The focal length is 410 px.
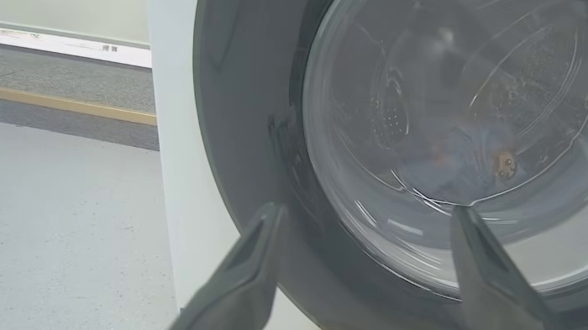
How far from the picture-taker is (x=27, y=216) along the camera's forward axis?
3.401 ft

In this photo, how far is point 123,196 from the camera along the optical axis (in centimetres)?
110.3

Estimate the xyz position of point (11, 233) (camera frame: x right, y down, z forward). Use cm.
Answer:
(-58.5, 14.5, 97.9)

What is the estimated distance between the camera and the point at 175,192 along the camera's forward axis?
1.610 ft

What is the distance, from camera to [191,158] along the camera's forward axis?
1.513 ft

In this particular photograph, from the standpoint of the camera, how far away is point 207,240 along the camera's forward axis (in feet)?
1.70

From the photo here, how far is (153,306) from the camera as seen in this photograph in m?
0.80

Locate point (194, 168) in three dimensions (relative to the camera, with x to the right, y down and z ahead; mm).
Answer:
(-103, 4, 466)

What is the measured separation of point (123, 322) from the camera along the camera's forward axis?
77.2cm

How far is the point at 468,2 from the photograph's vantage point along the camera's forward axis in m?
0.34

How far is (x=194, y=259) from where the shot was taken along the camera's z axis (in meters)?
0.54
